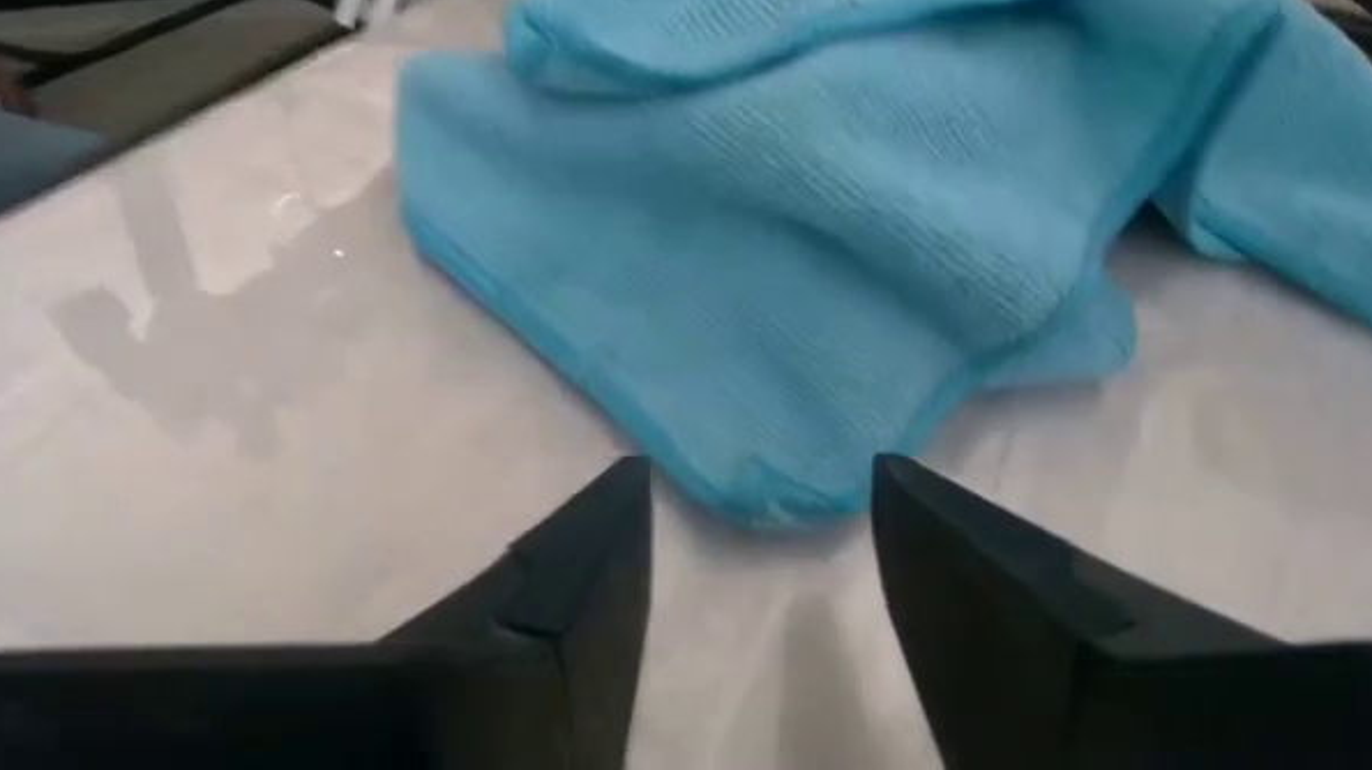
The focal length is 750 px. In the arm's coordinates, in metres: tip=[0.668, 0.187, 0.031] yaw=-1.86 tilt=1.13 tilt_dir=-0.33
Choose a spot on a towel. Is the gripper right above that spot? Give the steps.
Towel: at (792, 167)
Going straight down, the gripper lands at: (739, 561)
Offset right in the image ≈ 0.006 m
Offset up in the image ≈ 0.053 m
Image right, in the arm's axes = (cos(yaw), sin(yaw)) = (cos(-1.86), sin(-1.86)) = (-0.285, -0.958)
Image up, in the arm's axes = (-sin(yaw), cos(yaw)) = (0.958, -0.285)
Move = offset right · image right + offset up · image up = 0.006 · (-0.285, -0.958) + 0.053 · (0.958, -0.285) = (0.049, -0.021) m
Goal = tip + move = (0.668, 0.187) + (0.049, -0.021) = (0.717, 0.166) m
Distance to move = √(0.049² + (-0.021)²) = 0.053 m
Lined up (within 0.02 m)? 0.053 ≥ 0.02, so no
